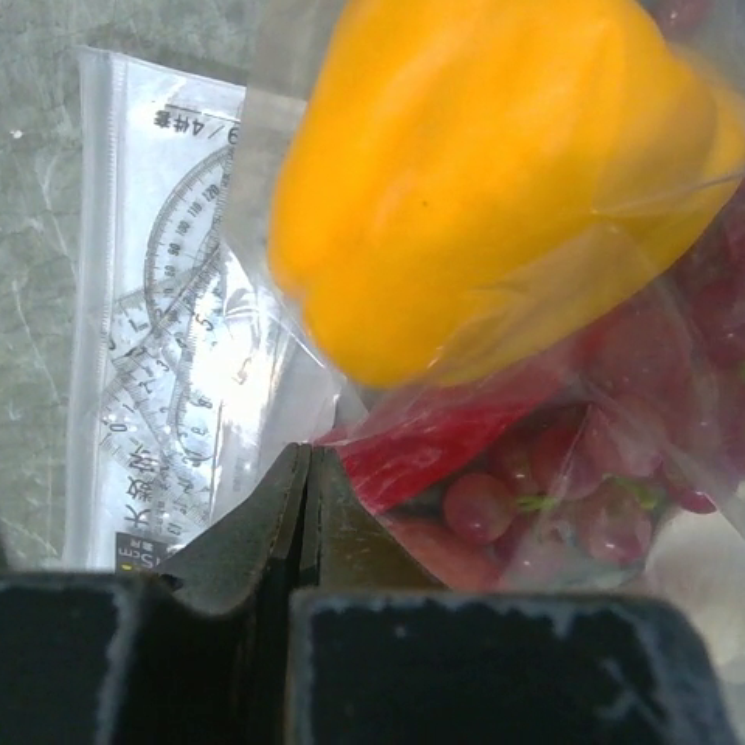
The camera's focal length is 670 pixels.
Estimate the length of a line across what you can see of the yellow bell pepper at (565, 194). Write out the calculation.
Real span ≈ 7.3 cm
Opposite edges: (275, 194), (731, 194)
Span in the image = 731 − 275 = 456 px
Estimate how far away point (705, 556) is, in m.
0.154
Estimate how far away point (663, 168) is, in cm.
9.7
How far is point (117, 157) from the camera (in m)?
0.179
